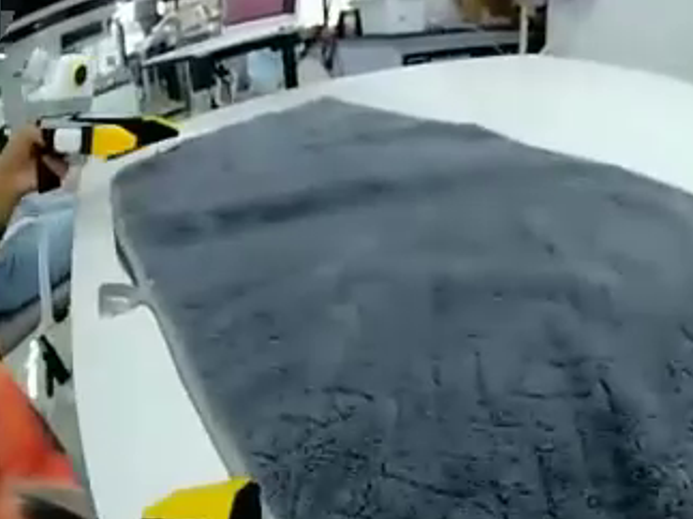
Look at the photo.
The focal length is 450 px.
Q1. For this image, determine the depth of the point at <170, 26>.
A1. 4109mm

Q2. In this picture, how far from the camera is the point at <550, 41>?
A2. 2512mm

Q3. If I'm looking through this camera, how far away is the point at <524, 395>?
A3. 142mm

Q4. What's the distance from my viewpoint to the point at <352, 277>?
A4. 226mm

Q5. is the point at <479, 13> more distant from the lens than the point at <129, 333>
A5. yes

